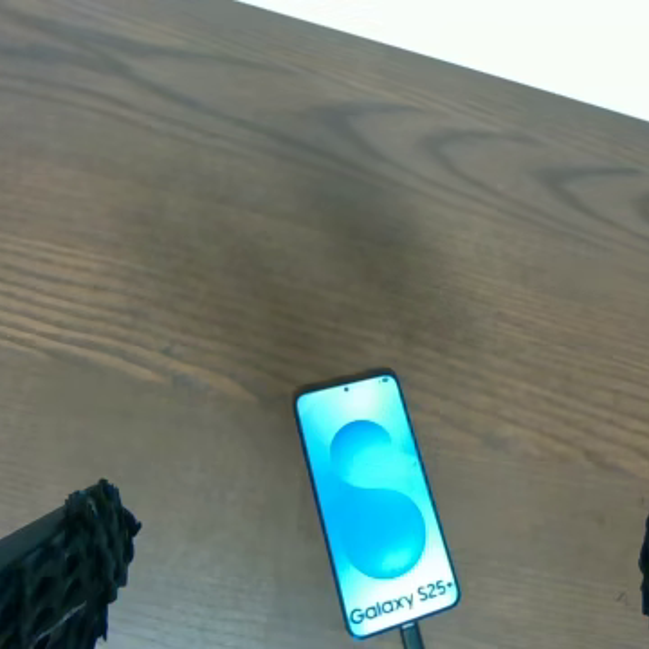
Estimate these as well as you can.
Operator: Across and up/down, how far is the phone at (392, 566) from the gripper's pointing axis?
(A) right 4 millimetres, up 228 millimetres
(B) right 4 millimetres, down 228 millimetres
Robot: (B)
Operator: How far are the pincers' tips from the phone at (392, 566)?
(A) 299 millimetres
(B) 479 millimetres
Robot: (A)
